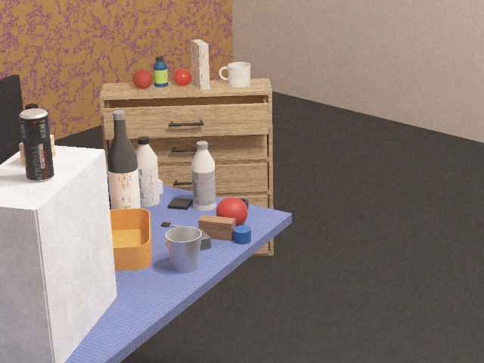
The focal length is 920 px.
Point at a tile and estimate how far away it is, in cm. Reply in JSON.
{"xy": [180, 203], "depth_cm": 250.1}
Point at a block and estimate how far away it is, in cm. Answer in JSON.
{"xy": [218, 227], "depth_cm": 230.1}
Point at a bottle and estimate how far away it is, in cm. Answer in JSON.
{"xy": [203, 178], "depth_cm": 244.1}
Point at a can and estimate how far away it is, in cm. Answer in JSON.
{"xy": [36, 144], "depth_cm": 174.2}
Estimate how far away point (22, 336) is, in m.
1.773
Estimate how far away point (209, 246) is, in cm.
226.7
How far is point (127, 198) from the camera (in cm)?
236.3
